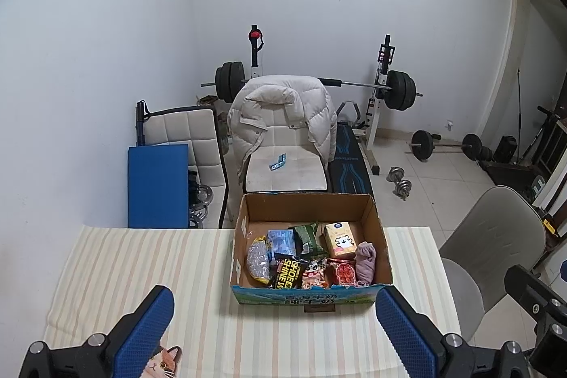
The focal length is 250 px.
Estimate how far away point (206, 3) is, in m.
1.350
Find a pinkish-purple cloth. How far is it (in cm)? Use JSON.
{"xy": [366, 266], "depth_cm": 53.7}
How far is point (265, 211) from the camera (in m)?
0.661
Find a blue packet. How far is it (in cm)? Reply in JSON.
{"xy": [281, 240], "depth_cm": 60.0}
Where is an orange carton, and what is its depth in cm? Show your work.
Pixel: (339, 240)
Opposite edges: (326, 243), (353, 236)
Size in the image = √((353 − 326)² + (243 − 236)²) = 28 px
Physical size ≈ 7.0 cm
Distance = focal length × physical size ÷ size in the image = 250 × 7.0 ÷ 28 = 62.5 cm
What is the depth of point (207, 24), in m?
1.484
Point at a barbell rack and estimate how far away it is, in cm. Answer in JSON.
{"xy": [331, 82], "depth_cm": 157.3}
